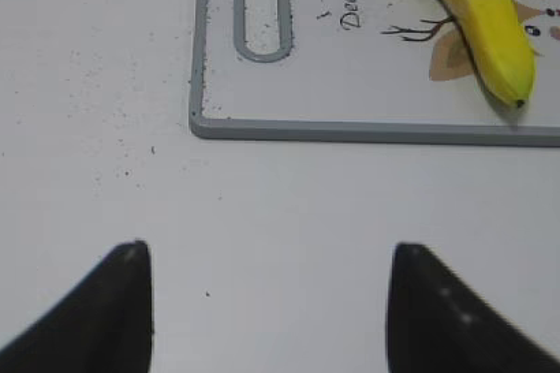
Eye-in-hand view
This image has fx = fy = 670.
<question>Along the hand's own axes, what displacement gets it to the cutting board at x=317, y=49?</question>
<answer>0.036m to the right / 0.046m down / 0.344m forward</answer>
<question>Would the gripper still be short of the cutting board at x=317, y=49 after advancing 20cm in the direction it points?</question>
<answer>yes</answer>
